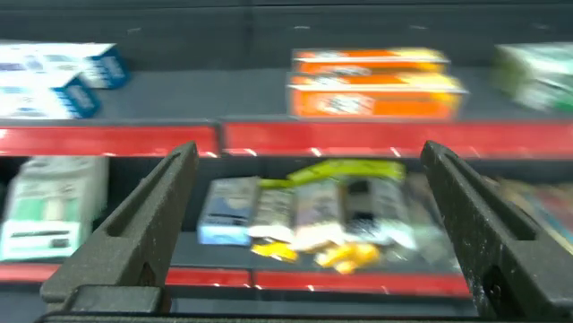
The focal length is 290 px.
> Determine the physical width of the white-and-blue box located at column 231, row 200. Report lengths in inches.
5.0 inches.
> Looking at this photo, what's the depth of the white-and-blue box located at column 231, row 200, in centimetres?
75.6 centimetres.
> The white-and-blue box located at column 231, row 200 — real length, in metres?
0.176 metres.
